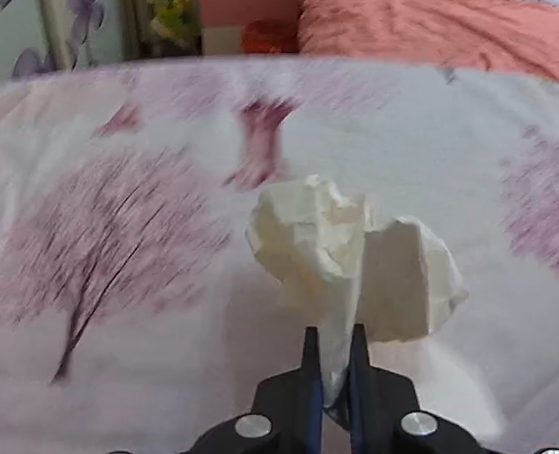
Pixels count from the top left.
Depth estimate for pixel <549, 347>, please.
[a] 15.4 centimeters
[b] 21.7 centimeters
a
So how far away from us is pixel <107, 115> in this picture?
[a] 29.1 centimeters
[b] 15.7 centimeters
a
Quick one: pixel <41, 90> or pixel <150, 163>, which is farther out from the camera?
[a] pixel <41, 90>
[b] pixel <150, 163>
a
Depth-wise, pixel <344, 152> or pixel <440, 393>: which comes first?
[a] pixel <440, 393>
[b] pixel <344, 152>
a
Tell me the distance from the camera to pixel <495, 41>.
[a] 115.2 centimeters
[b] 170.7 centimeters
a
Distance from pixel <344, 152> to pixel <150, 163>?
[a] 11.3 centimeters
[b] 5.6 centimeters
[c] 2.8 centimeters
a
In three-dimensional space, how far apart are pixel <495, 41> and pixel <41, 90>?
[a] 442.6 centimeters
[b] 127.9 centimeters
[c] 238.0 centimeters
[d] 68.8 centimeters
b
